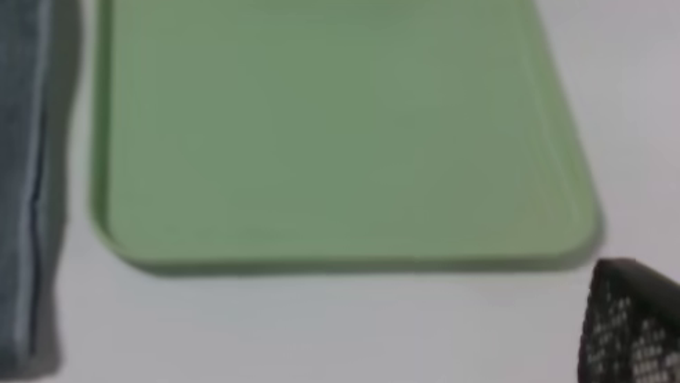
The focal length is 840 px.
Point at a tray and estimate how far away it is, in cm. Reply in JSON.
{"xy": [321, 256], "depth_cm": 42.8}
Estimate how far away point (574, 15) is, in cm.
53.3
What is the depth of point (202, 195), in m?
0.441
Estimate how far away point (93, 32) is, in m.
0.490
